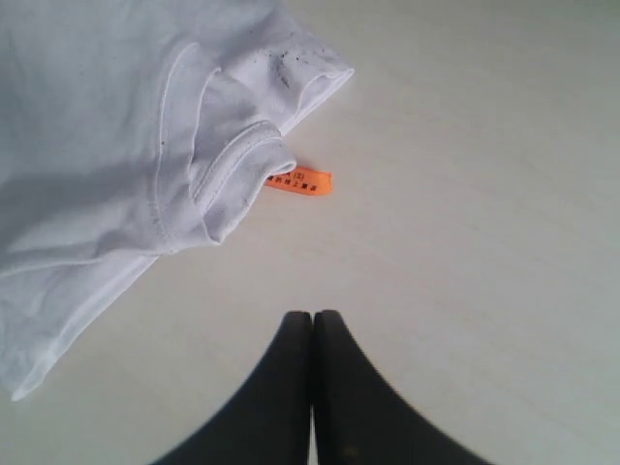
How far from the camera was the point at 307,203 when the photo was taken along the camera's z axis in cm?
24.2

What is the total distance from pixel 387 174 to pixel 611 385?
0.437 feet

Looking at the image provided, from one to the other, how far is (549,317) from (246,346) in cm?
14.0

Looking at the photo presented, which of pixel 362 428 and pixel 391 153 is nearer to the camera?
pixel 362 428

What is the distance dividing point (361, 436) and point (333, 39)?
228 mm

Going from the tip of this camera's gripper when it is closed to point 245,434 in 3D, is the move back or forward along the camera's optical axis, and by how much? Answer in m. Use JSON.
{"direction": "back", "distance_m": 0.053}

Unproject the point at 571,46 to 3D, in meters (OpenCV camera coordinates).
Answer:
(0.129, -0.083, 0.237)

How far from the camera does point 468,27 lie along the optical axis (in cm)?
24.7

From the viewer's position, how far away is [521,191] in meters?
0.227

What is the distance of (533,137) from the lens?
9.10 inches

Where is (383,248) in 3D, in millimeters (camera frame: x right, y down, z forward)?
(36, 16, 232)

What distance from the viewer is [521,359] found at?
0.698ft

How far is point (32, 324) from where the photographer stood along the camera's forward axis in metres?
0.251

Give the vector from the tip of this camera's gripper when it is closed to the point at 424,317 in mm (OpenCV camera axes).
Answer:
(55, 16, 103)

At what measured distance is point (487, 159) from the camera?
9.14 inches

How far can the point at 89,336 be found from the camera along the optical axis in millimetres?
246

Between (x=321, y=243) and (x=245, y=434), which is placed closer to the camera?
(x=245, y=434)

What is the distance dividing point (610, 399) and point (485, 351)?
2.09 inches

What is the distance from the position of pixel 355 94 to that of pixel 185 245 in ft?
0.387

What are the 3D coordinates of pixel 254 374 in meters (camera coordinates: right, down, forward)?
(-0.010, 0.029, 0.086)

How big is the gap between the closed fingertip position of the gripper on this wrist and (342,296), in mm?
112

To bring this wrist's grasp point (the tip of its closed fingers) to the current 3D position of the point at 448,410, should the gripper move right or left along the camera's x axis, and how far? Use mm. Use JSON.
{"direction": "right", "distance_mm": 62}

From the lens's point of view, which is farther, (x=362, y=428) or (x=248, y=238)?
(x=248, y=238)

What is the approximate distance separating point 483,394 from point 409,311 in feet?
0.154

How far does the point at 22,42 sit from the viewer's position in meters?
0.282
